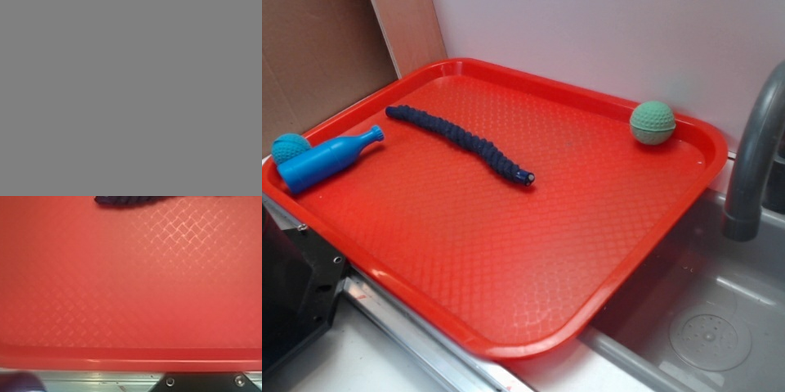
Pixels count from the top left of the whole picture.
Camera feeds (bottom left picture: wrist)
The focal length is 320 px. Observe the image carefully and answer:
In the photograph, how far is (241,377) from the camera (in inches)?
10.97

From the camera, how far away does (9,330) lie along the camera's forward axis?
313 millimetres

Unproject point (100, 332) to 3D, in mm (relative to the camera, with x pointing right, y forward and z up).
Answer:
(-28, 304, -35)

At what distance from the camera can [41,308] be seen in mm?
310

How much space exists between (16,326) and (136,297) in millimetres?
114

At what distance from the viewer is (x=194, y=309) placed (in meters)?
0.293

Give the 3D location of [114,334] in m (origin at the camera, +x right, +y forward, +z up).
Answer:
(-0.015, 0.302, -0.038)

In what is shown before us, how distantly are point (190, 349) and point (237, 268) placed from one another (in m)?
0.086

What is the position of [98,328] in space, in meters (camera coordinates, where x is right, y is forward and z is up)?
(-0.030, 0.304, -0.032)

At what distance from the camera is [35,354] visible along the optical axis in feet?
0.994

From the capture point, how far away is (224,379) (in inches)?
11.01

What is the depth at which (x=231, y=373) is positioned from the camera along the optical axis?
0.922 feet

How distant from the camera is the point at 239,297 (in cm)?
28.8

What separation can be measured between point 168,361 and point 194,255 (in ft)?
0.323

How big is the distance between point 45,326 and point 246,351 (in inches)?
7.33

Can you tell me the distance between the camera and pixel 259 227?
286 mm

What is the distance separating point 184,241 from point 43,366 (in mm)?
170

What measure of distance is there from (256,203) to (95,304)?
0.584 feet
